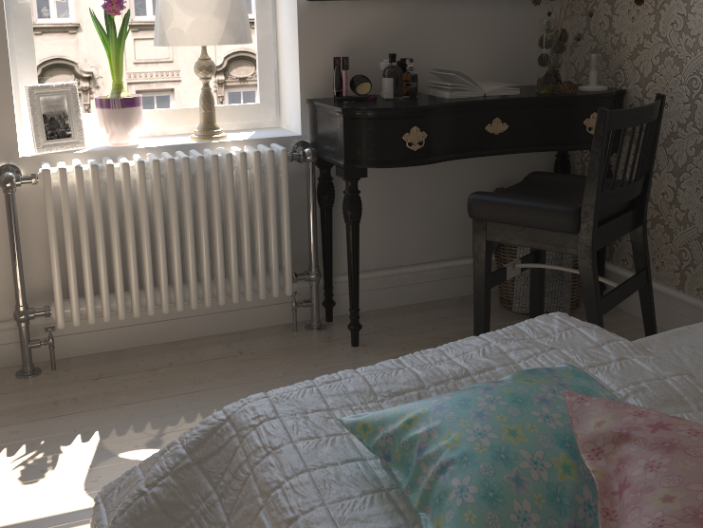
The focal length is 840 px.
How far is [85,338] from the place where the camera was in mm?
2857

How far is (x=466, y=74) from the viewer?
2.83 m

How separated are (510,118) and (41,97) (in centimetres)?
156

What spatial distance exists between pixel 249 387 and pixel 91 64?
4.13 ft

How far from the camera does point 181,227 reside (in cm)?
285

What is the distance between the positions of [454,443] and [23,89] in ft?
7.62

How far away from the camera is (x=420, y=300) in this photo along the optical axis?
331 cm

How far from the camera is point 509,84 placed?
117 inches

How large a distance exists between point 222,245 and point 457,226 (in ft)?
3.26

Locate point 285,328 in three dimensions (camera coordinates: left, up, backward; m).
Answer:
(0.24, -0.23, -3.08)

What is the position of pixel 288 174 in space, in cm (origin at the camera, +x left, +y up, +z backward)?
(22, 32, -298)

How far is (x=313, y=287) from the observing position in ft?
9.90

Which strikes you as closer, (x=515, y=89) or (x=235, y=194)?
(x=235, y=194)

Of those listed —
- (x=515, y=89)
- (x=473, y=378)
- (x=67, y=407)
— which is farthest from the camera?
(x=515, y=89)

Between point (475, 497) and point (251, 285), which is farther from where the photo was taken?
point (251, 285)

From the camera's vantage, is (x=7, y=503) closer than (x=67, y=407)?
Yes

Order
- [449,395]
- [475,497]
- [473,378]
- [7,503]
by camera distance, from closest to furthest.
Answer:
[475,497], [449,395], [473,378], [7,503]

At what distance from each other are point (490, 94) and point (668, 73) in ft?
1.94

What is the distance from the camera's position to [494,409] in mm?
1050

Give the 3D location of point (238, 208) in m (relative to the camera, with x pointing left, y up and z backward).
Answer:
(0.39, 0.19, -2.86)

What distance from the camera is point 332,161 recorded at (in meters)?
2.76

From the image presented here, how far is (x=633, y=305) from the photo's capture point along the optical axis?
3131 millimetres

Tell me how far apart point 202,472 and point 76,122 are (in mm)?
1737
